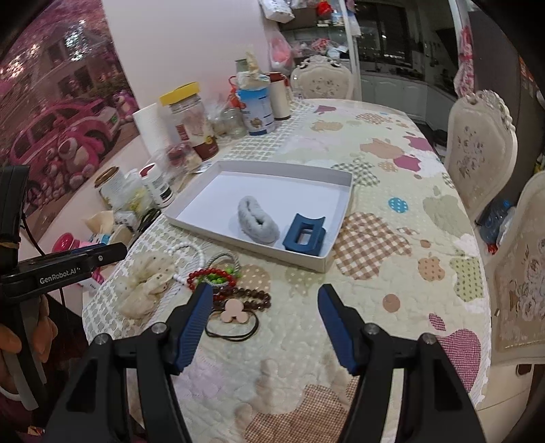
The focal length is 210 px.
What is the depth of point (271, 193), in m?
0.417
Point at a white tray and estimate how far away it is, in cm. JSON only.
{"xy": [286, 189], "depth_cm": 41.5}
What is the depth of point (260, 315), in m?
0.257
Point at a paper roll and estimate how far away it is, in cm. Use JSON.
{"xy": [152, 126], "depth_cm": 49.5}
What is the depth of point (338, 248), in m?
0.298
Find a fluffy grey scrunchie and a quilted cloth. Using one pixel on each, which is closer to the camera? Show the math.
Fluffy grey scrunchie: at (254, 220), depth ≈ 31.4 cm
Quilted cloth: at (407, 265), depth ≈ 24.8 cm
Comparison: 24.8 < 31.4
Closer: quilted cloth
